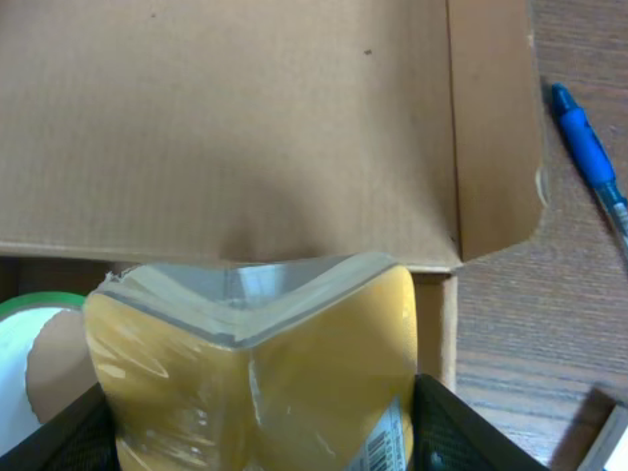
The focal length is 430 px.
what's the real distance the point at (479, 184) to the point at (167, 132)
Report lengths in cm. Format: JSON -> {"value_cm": 9.6}
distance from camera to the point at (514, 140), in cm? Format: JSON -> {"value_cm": 12.4}
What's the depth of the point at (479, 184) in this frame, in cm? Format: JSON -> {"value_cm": 13.1}
